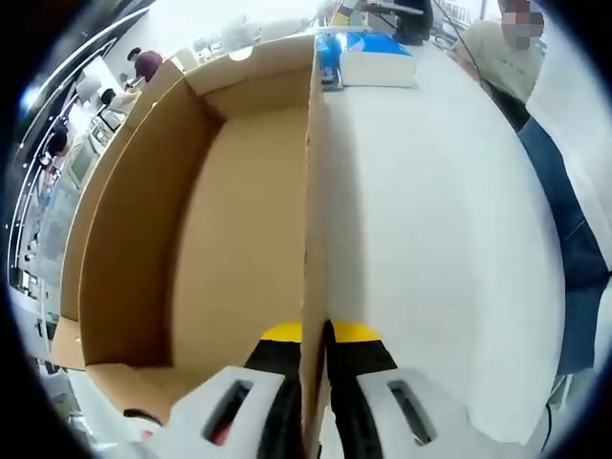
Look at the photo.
**Question:** When you look at this picture and think about how far things are from the camera, which would you say is nearer, the spot at column 299, row 156 or the spot at column 204, row 370?
**Answer:** spot at column 204, row 370

**Question:** Let me check the distance from the spot at column 204, row 370 to the box near column 239, row 210. Answer in cm. Leave out the unit.
**Answer:** 14

**Question:** If you stretched a string from the spot at column 278, row 80 straight to the spot at column 245, row 163, how long would it be (cm)? Leave out the unit.
**Answer:** 10

